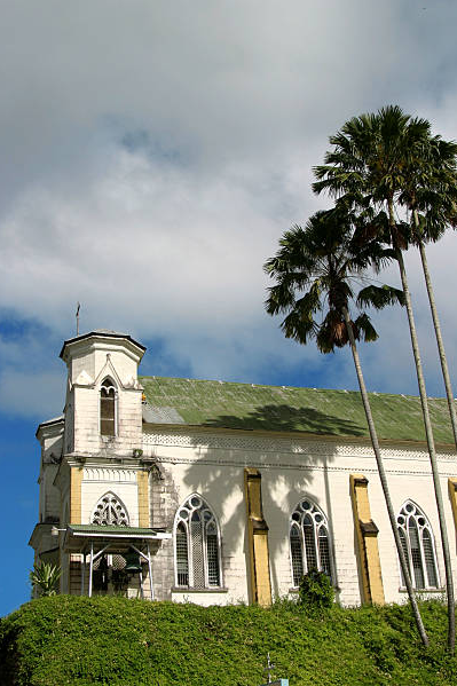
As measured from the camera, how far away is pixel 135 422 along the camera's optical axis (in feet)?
97.9

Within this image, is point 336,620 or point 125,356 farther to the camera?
point 125,356

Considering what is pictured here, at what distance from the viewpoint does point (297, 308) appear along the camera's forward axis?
30.9m

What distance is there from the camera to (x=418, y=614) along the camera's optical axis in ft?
83.7

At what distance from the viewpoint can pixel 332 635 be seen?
25384mm

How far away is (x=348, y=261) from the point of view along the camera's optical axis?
29.9m

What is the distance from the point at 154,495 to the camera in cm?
2920

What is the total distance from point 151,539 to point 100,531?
1883 millimetres

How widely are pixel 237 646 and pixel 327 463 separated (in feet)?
34.5

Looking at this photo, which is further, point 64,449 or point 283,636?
point 64,449

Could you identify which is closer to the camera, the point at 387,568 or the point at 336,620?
the point at 336,620

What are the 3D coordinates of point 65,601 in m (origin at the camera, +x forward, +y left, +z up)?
(23.00, 4.53, -7.21)

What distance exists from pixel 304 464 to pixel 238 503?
11.0ft

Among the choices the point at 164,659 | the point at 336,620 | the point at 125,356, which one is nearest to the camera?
the point at 164,659

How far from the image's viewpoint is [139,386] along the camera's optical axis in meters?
30.6

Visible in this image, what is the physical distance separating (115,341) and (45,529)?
835cm

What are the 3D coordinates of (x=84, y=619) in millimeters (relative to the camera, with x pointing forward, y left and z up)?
(22550, 3940, -7536)

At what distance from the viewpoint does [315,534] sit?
3114 centimetres

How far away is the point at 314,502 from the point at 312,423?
12.2ft

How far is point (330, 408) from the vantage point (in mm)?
36595

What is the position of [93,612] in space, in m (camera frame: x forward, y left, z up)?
(22.92, 3.75, -7.47)

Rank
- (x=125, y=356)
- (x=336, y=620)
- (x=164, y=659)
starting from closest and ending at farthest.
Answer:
(x=164, y=659) → (x=336, y=620) → (x=125, y=356)

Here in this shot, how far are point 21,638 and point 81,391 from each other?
10.1 meters
